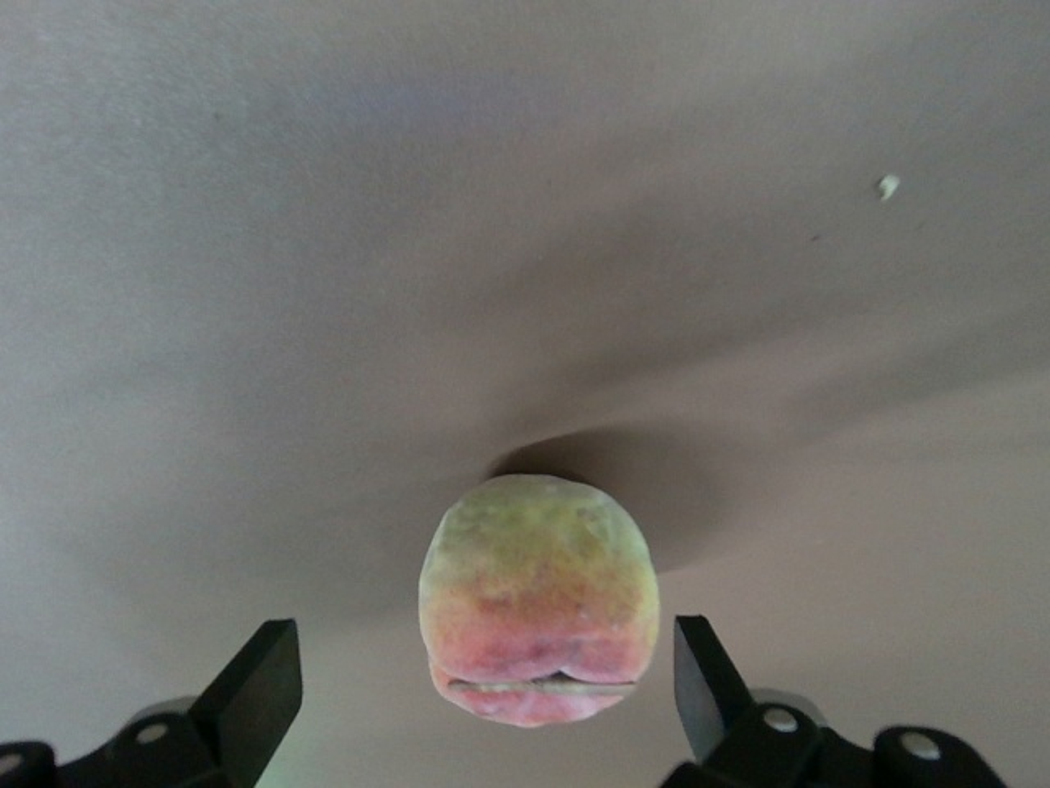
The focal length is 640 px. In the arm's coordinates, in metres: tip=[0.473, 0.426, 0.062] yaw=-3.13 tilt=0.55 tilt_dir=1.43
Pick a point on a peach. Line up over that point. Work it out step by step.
Peach: at (538, 601)
Where the gripper would land: (498, 547)
Offset right in the picture: about 0.012 m
Offset up in the picture: about -0.008 m
Picture right, in the arm's axes = (cos(yaw), sin(yaw)) = (cos(-3.13), sin(-3.13)) = (-1.000, -0.012)
Picture up, in the arm's axes = (-sin(yaw), cos(yaw)) = (0.012, -1.000)
Move = offset right * picture right + offset up * picture up = 0.012 * (-1.000, -0.012) + (-0.008) * (0.012, -1.000) = (-0.012, 0.008) m
Goal = tip + move = (0.473, 0.426) + (-0.012, 0.008) = (0.461, 0.434) m
Length of the move = sqrt((-0.012)^2 + 0.008^2) = 0.014 m
Already lined up (within 0.02 m)? 0.014 < 0.02, so yes
